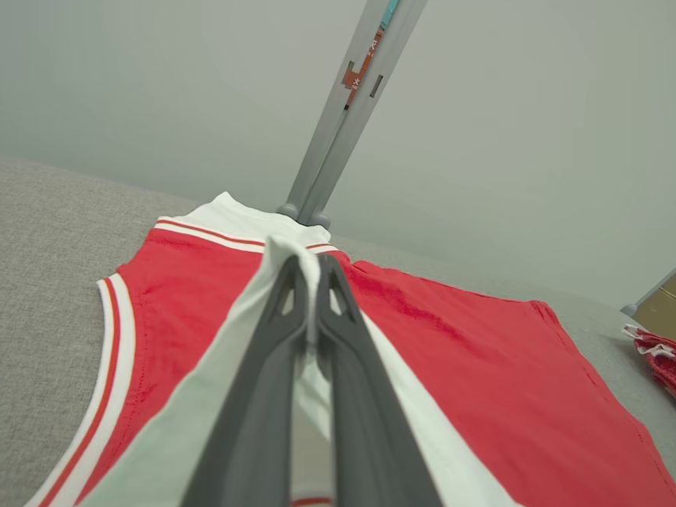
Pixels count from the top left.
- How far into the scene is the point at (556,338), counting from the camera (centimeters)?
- 41.2 centimeters
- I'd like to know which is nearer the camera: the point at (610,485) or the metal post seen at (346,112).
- the point at (610,485)
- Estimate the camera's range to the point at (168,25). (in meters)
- 0.483 meters
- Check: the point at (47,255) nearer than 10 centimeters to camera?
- nope
